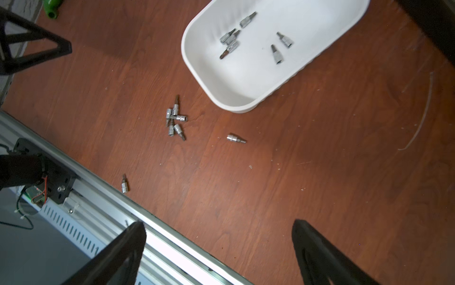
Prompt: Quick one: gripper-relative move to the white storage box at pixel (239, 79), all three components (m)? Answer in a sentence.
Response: Getting the fingertips onto the white storage box requires moving 0.031 m to the right, 0.050 m up and 0.245 m forward.

